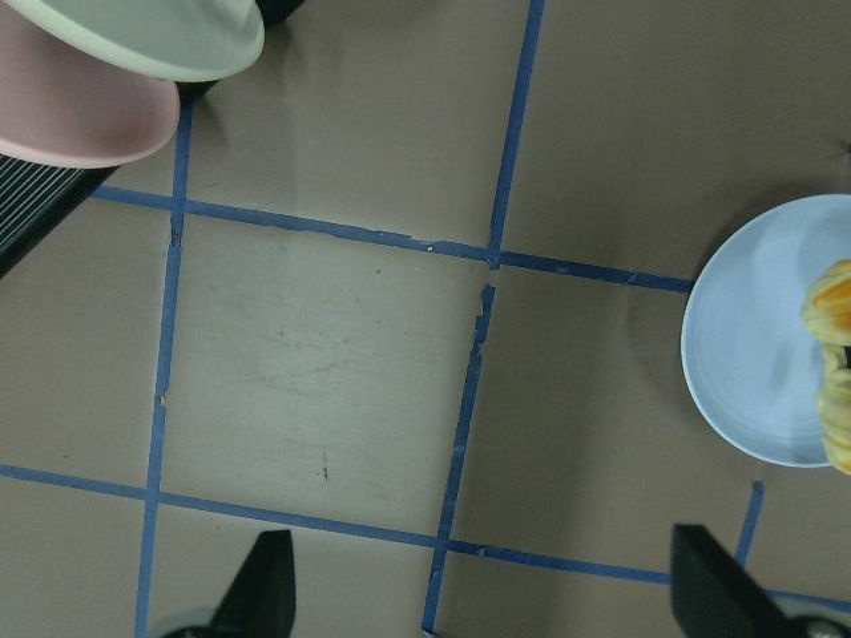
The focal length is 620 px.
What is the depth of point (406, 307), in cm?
47.7
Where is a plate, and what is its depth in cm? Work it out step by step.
Pixel: (751, 358)
Opposite edges: (748, 453), (775, 207)
Apparent span = √((775 − 748)² + (453 − 207)²) = 247 px
Real span ≈ 18.3 cm
Depth = focal length × real span ÷ apparent span = 620 × 18.3 ÷ 247 = 45.9 cm
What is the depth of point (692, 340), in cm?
46.1
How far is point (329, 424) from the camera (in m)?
0.495
